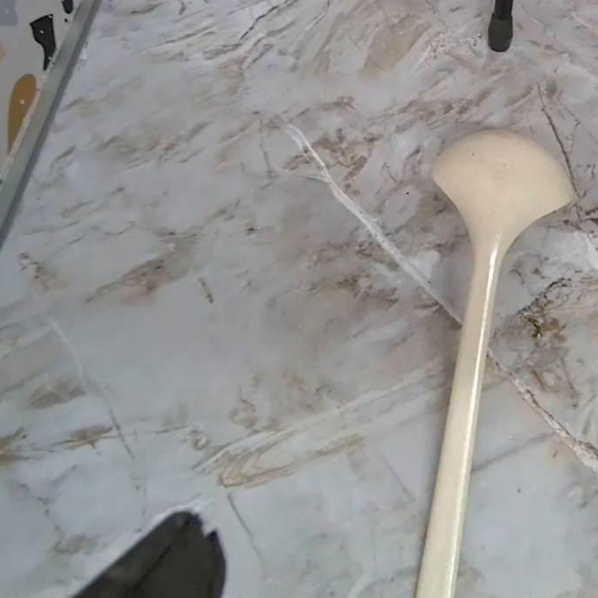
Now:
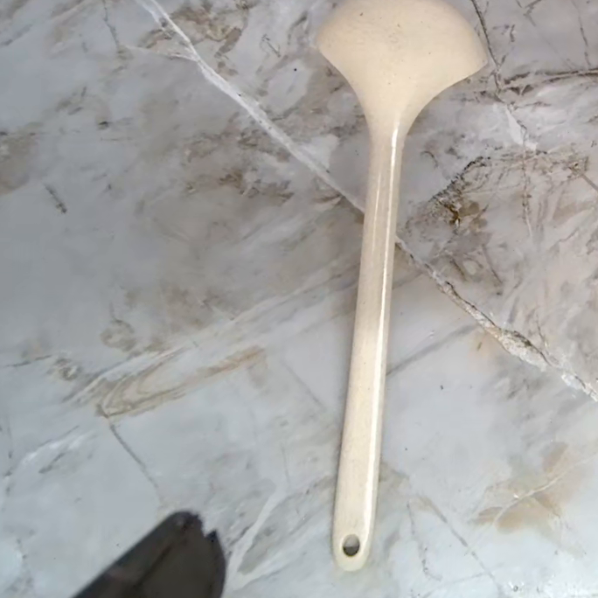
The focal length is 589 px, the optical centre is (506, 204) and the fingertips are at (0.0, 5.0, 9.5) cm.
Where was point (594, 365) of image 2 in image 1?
out of view
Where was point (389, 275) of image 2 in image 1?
[478, 380]
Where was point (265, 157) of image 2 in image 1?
[377, 266]
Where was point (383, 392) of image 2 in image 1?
[467, 490]
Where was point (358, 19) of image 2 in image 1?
[470, 158]
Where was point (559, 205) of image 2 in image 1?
out of view
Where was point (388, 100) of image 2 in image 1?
[491, 226]
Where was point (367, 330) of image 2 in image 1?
[457, 430]
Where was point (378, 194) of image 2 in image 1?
[475, 307]
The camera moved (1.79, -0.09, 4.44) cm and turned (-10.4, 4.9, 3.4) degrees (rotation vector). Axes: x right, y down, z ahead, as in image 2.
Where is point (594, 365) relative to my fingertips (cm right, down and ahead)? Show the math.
Same point in image 1: out of view, so can't triangulate
Depth: about 31.4 cm
Right of the camera: about 4.7 cm
Down from the camera: about 8.0 cm
Offset = (right, down, depth) - fingertips = (4.7, 8.0, 31.4) - (0.0, 5.0, 9.5) = (4.7, 3.0, 21.9) cm
Between the fingers? no
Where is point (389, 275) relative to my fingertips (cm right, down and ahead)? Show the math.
Same point in image 1: (478, 380)
Lens distortion: small
Without the rotation = (478, 380) rotated by (10.4, -4.9, -3.4) degrees = (436, 272)
Parallax in x = 436 - 389 = 47 px
Pixels from centre = 436 - 506 = -70 px
Depth = (focal length * move right - pixels from centre * move ahead) / parallax = (589 * 1.79 - (-70) * 4.44) / 47 = (1054.31 - (-310.8)) / 47 = 1365.11 / 47 = 29.0 cm
Right of the camera: about -5.7 cm
Down from the camera: about 3.3 cm
Offset = (right, down, depth) - fingertips = (-5.7, 3.3, 29.0) - (0.0, 5.0, 9.5) = (-5.7, -1.7, 19.5) cm
Between the fingers? no
